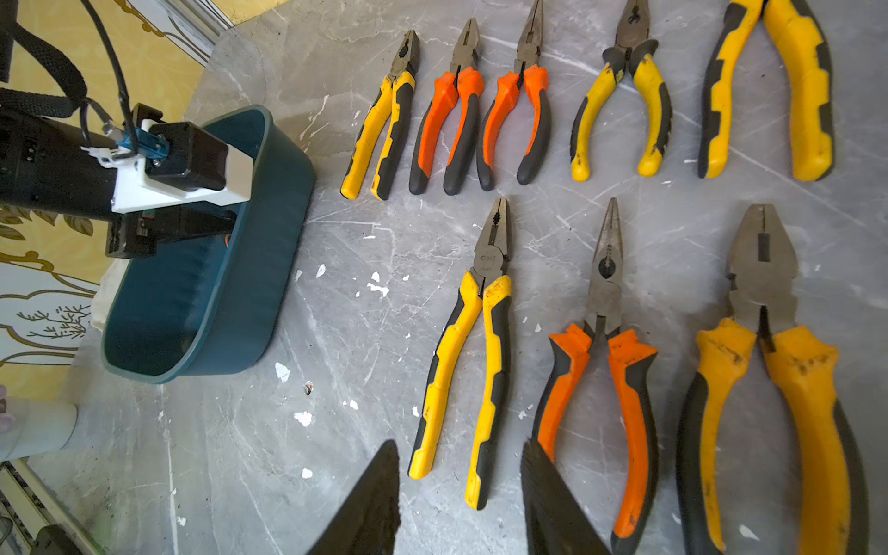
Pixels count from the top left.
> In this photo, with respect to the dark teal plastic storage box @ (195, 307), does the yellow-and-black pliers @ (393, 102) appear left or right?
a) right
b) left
a
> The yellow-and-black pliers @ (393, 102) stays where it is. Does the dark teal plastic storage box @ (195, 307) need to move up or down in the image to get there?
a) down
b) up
b
